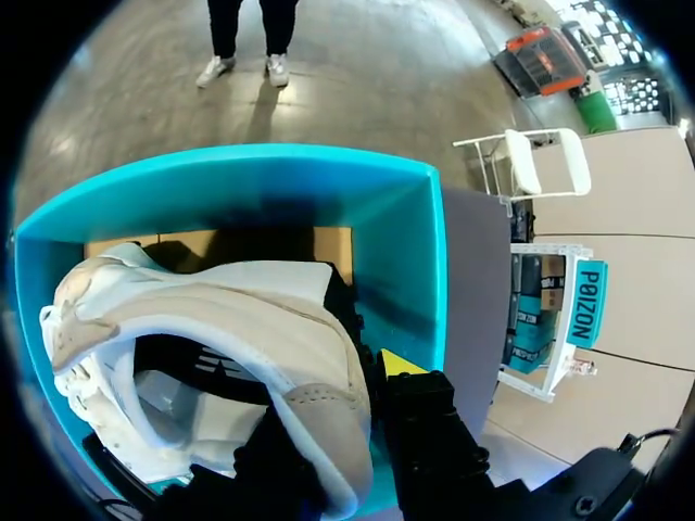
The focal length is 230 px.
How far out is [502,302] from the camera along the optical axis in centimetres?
37.2

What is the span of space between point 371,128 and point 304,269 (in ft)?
4.011

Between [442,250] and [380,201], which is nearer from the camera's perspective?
[442,250]

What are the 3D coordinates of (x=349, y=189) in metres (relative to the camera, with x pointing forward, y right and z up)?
(0.133, -0.008, 0.047)

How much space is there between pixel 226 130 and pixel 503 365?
6.494 feet

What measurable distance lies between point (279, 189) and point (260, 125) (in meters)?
1.072

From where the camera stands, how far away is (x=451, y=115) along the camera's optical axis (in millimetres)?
1303

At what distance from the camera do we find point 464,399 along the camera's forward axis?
13.75 inches

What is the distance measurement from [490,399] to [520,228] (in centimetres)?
111.8

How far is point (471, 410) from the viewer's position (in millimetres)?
365

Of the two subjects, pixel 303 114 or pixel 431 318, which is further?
pixel 303 114

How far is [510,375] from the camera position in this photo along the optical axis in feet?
3.445

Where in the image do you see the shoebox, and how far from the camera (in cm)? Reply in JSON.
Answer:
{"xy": [407, 228], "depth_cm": 14.4}

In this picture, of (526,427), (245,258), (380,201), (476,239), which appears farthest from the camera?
(526,427)

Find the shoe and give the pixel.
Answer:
[217, 315]

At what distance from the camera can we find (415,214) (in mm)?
135

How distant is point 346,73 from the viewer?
3.273 feet

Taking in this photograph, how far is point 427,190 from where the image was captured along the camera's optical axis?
12.1 centimetres

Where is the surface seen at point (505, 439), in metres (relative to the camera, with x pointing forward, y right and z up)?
(1.219, 1.196, -1.445)
